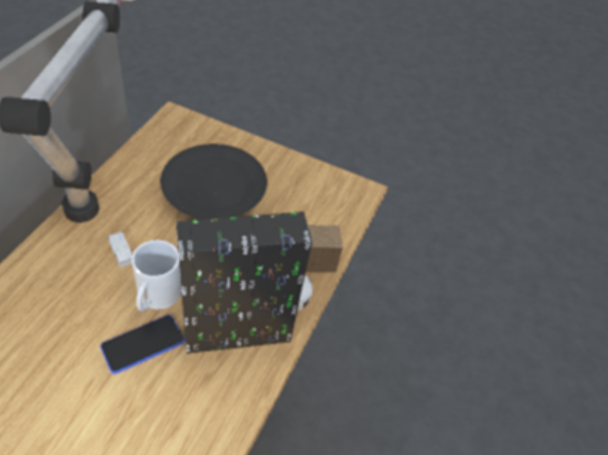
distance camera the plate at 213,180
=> The plate at 213,180 sits about 132 centimetres away.
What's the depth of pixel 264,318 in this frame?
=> It's roughly 99 centimetres from the lens.
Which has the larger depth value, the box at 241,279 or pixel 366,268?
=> Pixel 366,268 is deeper.
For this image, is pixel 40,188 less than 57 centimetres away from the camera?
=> No.
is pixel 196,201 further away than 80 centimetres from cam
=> Yes.
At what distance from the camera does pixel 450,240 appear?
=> It's about 257 centimetres away.
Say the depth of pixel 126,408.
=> 95 centimetres, roughly.
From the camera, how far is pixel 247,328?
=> Around 100 centimetres.
